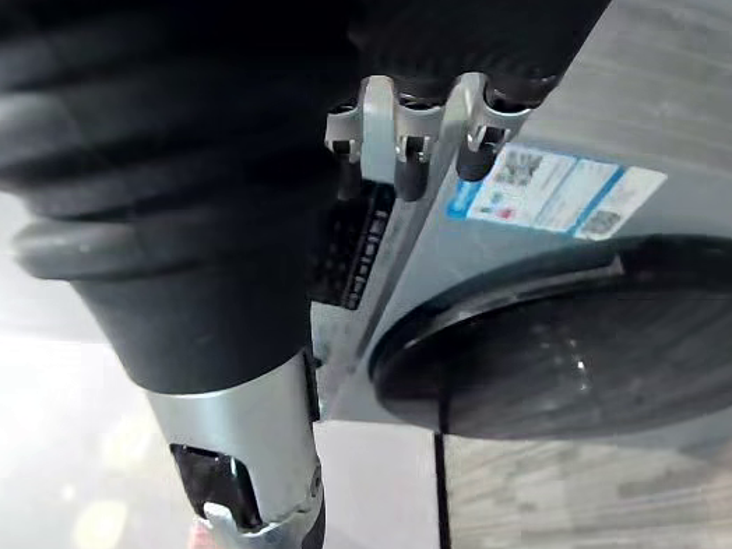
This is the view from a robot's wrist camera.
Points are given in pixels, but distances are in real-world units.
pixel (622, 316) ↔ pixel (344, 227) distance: 10 inches
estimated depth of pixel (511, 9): 3 inches
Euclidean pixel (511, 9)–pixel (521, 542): 57 inches
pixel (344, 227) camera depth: 13 inches
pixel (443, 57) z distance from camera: 3 inches
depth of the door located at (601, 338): 16 inches
